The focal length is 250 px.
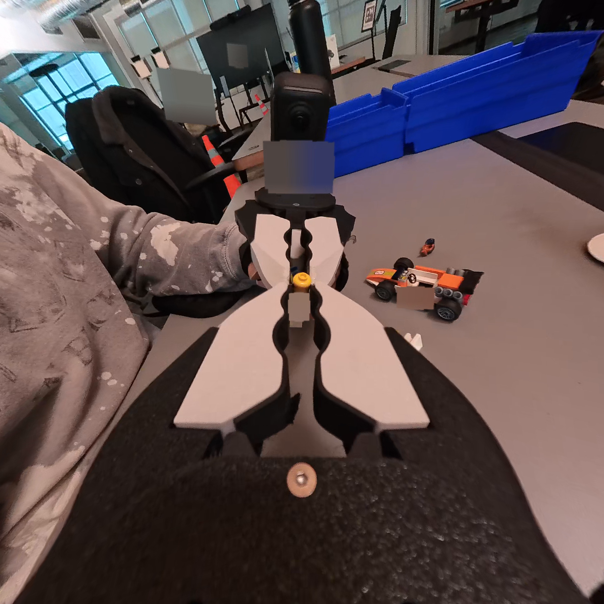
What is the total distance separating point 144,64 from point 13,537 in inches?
271.02

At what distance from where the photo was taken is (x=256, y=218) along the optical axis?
0.199 metres

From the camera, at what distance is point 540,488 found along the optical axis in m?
0.147

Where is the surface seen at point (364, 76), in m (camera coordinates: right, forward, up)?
(0.302, 1.230, 1.096)

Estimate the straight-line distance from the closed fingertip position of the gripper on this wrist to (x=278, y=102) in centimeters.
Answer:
14.4

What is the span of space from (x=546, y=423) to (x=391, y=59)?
179.7cm

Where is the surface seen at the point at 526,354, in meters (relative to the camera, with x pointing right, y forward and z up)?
(0.177, 0.199, -0.041)

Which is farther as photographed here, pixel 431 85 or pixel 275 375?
pixel 431 85

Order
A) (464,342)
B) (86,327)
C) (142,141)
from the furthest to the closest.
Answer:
(142,141) → (86,327) → (464,342)

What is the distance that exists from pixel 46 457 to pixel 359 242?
41.6cm

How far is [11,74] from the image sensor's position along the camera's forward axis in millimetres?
4033

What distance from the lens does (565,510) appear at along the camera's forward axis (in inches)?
5.45

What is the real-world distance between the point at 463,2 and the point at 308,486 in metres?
4.100

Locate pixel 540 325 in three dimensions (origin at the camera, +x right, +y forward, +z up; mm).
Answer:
(200, 212, -20)

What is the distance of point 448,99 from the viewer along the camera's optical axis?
463mm

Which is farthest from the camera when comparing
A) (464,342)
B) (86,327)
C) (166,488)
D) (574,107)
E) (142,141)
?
(142,141)

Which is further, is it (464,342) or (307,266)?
(464,342)

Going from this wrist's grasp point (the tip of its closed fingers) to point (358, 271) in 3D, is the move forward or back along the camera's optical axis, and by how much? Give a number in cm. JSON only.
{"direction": "forward", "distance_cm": 18.4}

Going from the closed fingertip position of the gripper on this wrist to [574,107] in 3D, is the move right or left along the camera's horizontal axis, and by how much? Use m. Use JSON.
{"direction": "right", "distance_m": 0.506}

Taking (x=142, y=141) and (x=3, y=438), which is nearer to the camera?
(x=3, y=438)

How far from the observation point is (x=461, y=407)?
67 millimetres

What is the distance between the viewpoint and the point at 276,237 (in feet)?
0.589

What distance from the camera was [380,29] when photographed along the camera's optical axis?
14.412 ft

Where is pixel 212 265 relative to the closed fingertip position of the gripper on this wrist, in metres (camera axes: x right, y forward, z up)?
(-0.119, 0.192, 0.041)

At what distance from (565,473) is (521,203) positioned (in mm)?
317

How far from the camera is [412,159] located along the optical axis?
521 mm

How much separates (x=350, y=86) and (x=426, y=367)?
4.800 feet
